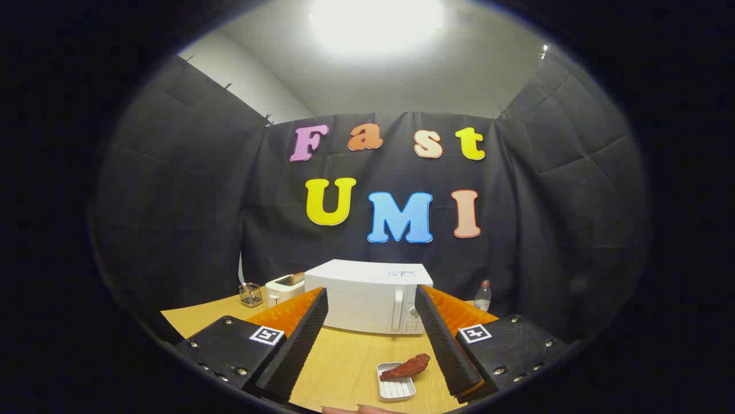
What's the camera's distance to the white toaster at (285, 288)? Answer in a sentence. The z-distance from the camera to the white toaster at (285, 288) is 21.4 inches.
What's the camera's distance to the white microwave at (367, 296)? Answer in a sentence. The z-distance from the camera to the white microwave at (367, 296) is 19.3 inches.
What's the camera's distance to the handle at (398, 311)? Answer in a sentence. The z-distance from the camera to the handle at (398, 311) is 18.1 inches.
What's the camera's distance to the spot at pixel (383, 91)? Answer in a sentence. The z-distance from the camera to the spot at pixel (383, 91) is 90.2 inches.
